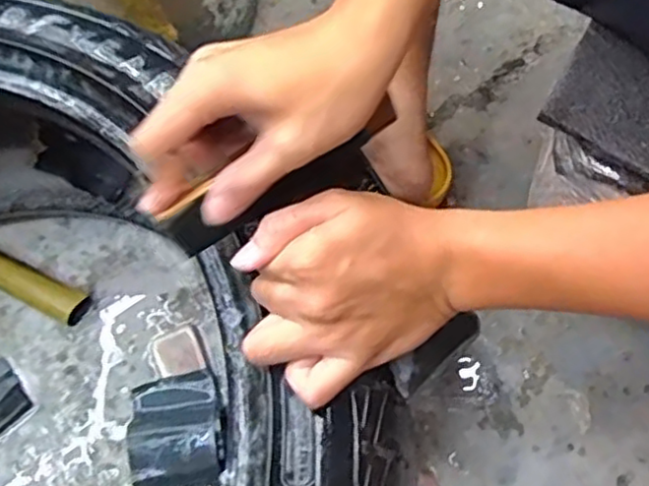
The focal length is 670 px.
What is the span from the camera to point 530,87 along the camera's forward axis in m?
0.693

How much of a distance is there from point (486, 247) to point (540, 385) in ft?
0.975

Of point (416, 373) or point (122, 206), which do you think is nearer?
point (416, 373)

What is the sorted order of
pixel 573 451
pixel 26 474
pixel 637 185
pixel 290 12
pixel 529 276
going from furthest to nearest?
pixel 290 12
pixel 26 474
pixel 573 451
pixel 637 185
pixel 529 276

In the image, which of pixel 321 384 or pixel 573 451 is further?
pixel 573 451

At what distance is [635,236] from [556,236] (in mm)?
38

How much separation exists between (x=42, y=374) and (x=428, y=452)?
0.352 metres

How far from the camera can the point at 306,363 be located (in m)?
0.344

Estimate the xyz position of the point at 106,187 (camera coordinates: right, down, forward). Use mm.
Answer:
(-201, -54, 673)

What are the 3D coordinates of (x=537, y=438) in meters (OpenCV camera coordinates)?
(0.182, 0.167, 0.558)

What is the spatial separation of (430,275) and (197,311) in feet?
1.169

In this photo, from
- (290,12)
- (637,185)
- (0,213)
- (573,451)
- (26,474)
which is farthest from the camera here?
(290,12)

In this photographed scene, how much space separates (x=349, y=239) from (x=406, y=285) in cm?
3.8

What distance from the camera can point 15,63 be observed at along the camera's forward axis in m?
0.476

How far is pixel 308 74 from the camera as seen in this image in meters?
0.307

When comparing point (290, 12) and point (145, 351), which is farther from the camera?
point (290, 12)

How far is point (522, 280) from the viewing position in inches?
12.58

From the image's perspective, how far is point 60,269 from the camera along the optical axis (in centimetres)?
69.3

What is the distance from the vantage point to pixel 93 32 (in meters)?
0.473

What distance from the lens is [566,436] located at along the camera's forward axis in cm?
55.5

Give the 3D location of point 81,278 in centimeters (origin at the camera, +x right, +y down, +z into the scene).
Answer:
(-22.7, 3.3, 68.6)

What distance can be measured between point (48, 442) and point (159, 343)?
0.396 ft

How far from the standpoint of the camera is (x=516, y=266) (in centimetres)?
31.9
